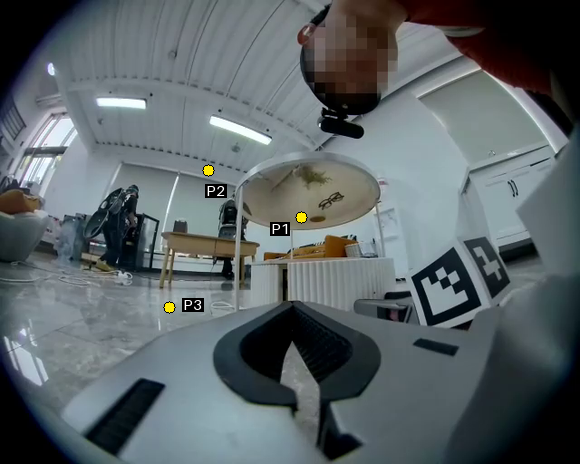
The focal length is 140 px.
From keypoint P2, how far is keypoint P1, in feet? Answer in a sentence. That's roughly 12.2 feet.
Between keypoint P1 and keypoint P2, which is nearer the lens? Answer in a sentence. It's keypoint P1.
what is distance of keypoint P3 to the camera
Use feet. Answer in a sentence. I'd estimate 1.4 feet.
